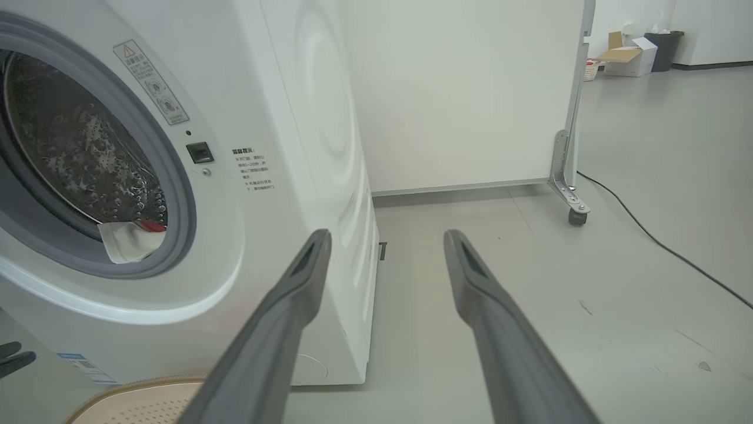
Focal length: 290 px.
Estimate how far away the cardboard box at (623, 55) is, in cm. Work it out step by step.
Real size ≈ 39.6 cm
Edges: (605, 51), (653, 62)
Apparent size = √((653 - 605)² + (62 - 51)²) = 49 px
Depth = focal length · real size / apparent size = 290 · 39.6 / 49 = 234.4 cm
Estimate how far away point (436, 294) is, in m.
0.687
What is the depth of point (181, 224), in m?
0.340
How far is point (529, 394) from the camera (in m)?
0.054
